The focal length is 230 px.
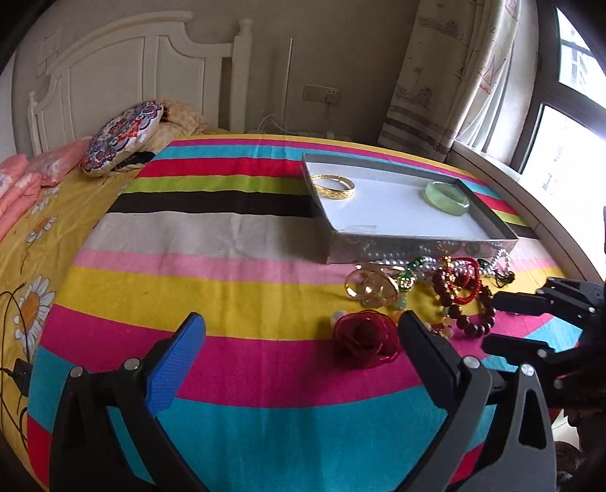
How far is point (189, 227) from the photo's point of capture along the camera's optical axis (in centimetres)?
20.3

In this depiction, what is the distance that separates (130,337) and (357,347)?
0.481ft

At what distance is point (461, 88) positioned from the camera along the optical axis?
469 mm

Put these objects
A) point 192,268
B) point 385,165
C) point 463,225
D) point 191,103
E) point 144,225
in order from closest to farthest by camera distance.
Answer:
point 192,268 < point 144,225 < point 463,225 < point 385,165 < point 191,103

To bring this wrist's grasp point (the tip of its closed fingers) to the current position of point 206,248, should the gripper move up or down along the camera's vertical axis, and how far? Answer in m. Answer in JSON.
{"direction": "up", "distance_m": 0.035}

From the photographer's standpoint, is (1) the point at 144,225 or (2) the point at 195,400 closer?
(2) the point at 195,400

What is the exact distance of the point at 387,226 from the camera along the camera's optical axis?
241mm

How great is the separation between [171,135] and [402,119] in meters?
0.879

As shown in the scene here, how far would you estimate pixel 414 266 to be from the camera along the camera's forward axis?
18.7 cm

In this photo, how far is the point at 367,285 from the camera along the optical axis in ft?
0.559

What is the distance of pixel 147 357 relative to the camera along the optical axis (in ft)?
0.223

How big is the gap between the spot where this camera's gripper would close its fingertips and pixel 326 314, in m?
0.032

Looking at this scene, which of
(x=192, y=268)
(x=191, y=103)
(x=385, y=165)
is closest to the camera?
(x=192, y=268)

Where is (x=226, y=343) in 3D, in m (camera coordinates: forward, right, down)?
(0.131, -0.047, 0.058)

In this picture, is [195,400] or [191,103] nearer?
[195,400]

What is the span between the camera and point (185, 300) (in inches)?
5.81

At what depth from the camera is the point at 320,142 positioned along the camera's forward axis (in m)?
0.442

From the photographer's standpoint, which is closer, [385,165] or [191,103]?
[385,165]

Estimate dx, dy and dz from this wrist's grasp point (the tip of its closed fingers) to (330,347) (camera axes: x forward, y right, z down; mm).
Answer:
(7, 18, 27)

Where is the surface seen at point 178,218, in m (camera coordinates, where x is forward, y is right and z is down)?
(0.211, -0.124, -0.031)

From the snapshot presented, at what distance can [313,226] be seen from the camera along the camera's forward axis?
227 millimetres

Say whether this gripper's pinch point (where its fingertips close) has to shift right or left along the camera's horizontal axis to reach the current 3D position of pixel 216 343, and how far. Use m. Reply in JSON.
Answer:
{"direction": "left", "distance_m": 0.052}

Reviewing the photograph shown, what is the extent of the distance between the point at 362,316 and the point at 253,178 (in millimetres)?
225

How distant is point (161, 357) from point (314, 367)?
0.089 meters

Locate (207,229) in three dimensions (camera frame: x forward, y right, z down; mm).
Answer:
(205, -88, -19)

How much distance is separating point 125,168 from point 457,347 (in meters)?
0.963
